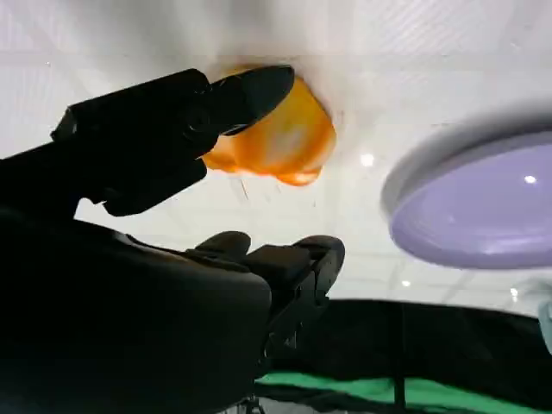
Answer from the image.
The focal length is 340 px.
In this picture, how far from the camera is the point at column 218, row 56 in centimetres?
19.4 centimeters
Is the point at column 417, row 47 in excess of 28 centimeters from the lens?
no
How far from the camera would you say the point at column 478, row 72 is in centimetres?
18.4 centimeters
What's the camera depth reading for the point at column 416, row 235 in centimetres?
31.4 centimeters
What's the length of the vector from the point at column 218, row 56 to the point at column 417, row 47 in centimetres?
10.9 centimeters
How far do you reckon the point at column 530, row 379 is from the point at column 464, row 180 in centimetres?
76.0 centimeters
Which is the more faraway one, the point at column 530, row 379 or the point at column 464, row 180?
the point at column 530, row 379
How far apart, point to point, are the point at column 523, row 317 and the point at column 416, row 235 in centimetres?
70.4 centimeters
